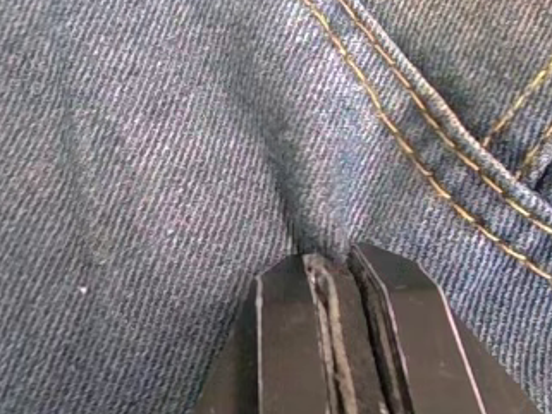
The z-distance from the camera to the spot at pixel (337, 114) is 3.9 inches.
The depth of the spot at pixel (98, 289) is 3.6 inches.
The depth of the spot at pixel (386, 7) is 4.1 inches.
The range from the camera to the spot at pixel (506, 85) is 3.9 inches.
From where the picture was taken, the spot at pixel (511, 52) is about 3.9 inches away.
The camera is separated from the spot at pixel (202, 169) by 3.8 inches.
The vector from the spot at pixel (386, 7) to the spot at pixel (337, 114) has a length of 0.8 inches.
